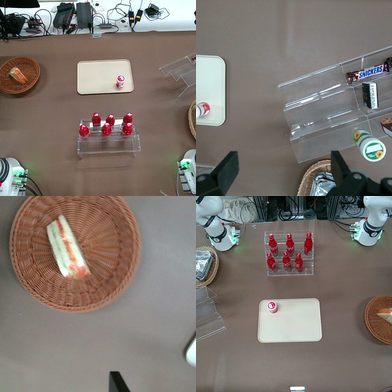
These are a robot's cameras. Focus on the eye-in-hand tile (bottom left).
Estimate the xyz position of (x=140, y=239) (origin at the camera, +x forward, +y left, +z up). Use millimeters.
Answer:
(473, -90, 117)

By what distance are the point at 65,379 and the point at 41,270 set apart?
337mm

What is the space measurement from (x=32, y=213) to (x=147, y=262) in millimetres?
299

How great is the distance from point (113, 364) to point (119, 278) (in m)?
0.27

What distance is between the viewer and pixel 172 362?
62.6 centimetres

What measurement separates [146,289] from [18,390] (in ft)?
1.62

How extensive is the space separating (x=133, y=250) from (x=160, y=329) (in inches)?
9.53

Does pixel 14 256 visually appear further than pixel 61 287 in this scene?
No

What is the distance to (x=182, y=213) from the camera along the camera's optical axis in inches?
20.46

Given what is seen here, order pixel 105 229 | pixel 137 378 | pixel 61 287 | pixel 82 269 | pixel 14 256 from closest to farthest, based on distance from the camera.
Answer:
1. pixel 82 269
2. pixel 14 256
3. pixel 105 229
4. pixel 61 287
5. pixel 137 378

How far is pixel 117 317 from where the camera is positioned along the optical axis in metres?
0.58

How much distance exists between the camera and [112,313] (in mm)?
578

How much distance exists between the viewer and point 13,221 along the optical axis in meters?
0.50

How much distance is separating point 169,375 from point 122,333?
0.20 m

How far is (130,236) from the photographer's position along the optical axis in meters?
0.48

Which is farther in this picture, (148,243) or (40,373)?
(40,373)

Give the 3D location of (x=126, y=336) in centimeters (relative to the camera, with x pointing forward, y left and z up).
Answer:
(59.8, -7.8, -11.8)

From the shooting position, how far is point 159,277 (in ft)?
1.83

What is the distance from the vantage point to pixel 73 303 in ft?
1.71

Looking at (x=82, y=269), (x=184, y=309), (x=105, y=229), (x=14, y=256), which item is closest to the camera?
(x=82, y=269)

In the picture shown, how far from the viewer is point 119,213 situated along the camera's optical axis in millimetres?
468

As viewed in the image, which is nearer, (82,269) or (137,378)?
(82,269)

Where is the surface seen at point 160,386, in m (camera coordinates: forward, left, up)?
(0.647, -0.188, -0.281)
